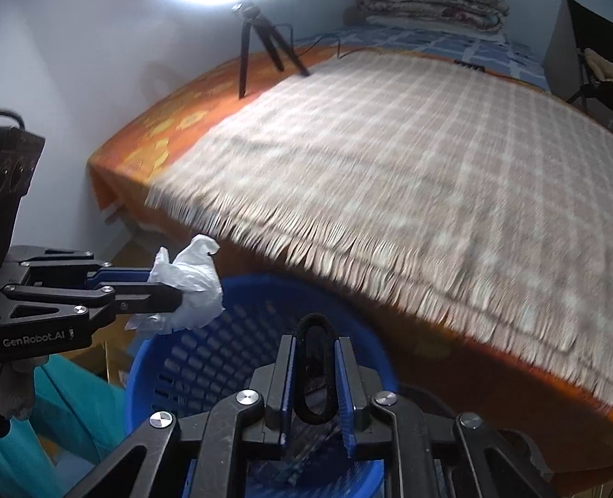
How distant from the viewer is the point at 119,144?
0.537m

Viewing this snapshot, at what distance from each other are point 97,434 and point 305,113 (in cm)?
50.8

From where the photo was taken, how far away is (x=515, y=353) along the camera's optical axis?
5.25 inches

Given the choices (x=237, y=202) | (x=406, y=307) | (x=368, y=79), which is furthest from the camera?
(x=368, y=79)

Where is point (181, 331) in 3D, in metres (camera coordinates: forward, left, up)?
(0.270, 0.134, -0.086)

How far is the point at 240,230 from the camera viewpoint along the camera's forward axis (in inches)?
9.22

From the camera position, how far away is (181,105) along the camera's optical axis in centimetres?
57.0

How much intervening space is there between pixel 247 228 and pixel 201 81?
28.27 inches

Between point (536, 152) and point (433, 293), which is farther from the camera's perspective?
point (536, 152)

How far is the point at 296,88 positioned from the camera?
1.389 ft

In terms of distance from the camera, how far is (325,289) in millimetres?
232

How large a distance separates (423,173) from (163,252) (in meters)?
0.221

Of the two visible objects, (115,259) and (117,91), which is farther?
(115,259)

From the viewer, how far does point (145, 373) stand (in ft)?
0.768

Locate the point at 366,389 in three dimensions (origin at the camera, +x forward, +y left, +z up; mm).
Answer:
(79, -19, -44)

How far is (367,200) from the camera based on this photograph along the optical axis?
0.753ft

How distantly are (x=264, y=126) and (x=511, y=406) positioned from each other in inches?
16.20

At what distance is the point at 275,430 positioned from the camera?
0.205 ft

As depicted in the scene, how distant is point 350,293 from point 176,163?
11.83 inches

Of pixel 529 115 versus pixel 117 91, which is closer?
pixel 529 115

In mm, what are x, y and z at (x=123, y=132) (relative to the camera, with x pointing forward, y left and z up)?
(608, 502, 331)

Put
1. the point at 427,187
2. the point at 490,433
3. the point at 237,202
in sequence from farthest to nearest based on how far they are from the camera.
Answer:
the point at 237,202
the point at 427,187
the point at 490,433

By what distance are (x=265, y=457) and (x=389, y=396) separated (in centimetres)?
4.0
